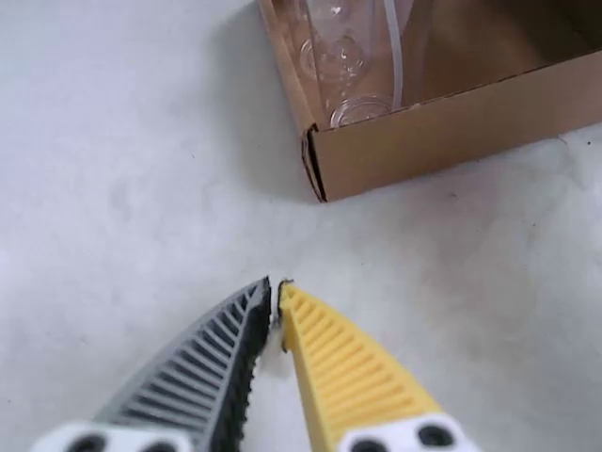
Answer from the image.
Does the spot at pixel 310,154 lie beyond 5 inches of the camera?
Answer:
Yes
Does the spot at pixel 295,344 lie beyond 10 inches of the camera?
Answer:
No
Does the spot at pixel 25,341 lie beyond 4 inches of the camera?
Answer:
Yes
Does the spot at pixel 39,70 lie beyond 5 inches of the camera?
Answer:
Yes
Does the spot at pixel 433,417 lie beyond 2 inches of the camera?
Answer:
Yes
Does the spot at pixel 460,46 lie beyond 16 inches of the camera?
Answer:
No
